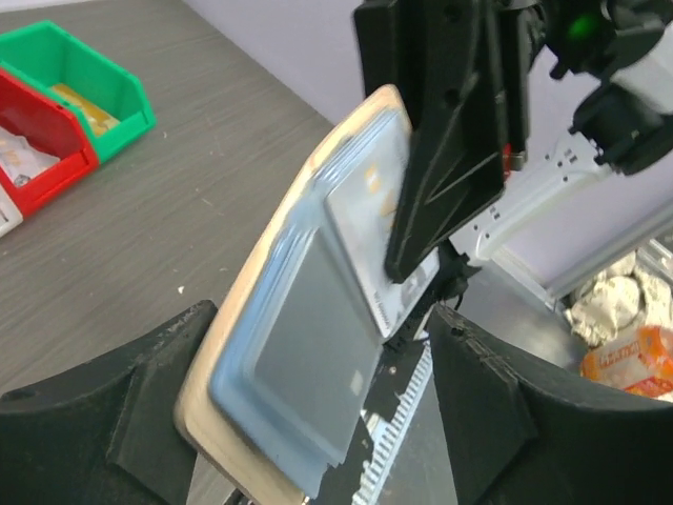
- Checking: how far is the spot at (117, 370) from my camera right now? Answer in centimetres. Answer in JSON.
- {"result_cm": 8.6}
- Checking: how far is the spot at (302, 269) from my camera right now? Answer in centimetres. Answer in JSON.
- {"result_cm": 15.3}
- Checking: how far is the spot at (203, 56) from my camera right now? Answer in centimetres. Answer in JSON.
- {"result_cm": 85.4}
